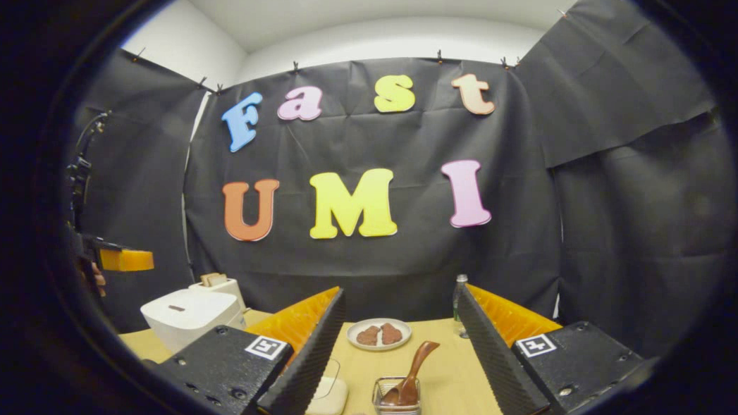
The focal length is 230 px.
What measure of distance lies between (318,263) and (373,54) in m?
1.40

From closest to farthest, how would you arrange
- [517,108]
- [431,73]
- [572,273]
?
[572,273], [517,108], [431,73]

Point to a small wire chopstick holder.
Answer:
(397, 412)

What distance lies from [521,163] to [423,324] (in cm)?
88.4

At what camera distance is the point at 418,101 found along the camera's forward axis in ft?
3.28

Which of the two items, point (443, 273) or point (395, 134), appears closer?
point (443, 273)

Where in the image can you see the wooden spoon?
(411, 375)

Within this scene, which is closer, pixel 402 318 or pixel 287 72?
pixel 402 318

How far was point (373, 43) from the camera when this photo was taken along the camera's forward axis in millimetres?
1181

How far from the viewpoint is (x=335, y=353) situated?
53.2 centimetres

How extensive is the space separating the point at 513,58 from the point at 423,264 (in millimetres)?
1549

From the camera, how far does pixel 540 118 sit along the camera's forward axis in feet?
2.61

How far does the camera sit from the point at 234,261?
925 millimetres

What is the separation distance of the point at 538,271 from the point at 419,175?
0.75 m

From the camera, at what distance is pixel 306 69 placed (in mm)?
1105

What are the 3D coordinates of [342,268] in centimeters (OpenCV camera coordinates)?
(-11.3, 28.7, 90.9)

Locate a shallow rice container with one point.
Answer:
[327, 394]

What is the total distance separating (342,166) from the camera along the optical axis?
99.7 cm

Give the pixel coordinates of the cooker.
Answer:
(184, 316)

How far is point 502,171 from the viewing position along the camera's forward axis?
875 millimetres

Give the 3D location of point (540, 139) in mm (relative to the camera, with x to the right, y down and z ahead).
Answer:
(827, -380, 828)
